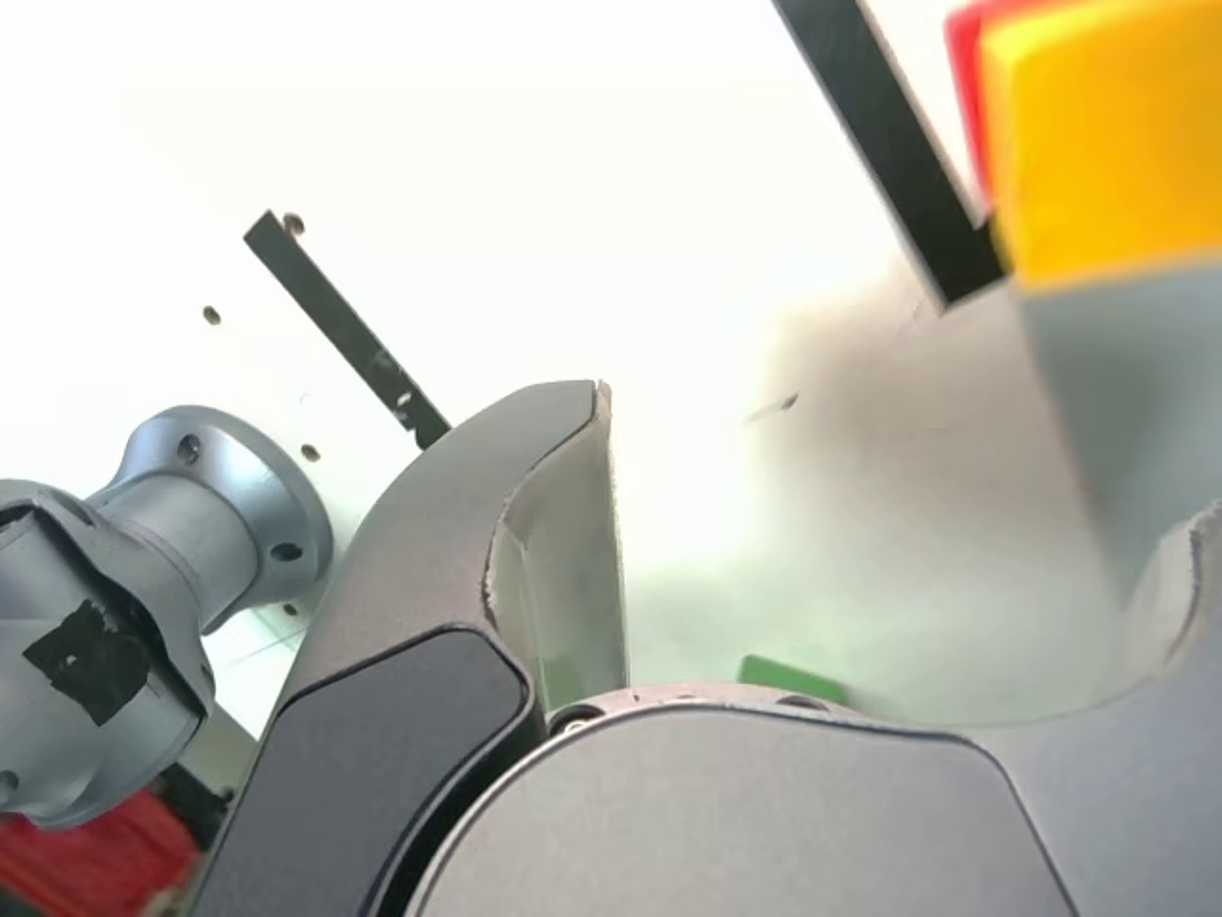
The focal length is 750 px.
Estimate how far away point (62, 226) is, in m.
0.30
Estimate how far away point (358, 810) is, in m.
0.06
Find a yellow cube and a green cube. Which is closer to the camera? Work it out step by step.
Yellow cube: pixel (1119, 127), depth ≈ 11.3 cm
Green cube: pixel (785, 673), depth ≈ 29.8 cm
Compare the depths: 11.3 < 29.8
Answer: yellow cube
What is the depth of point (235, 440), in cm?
31.8
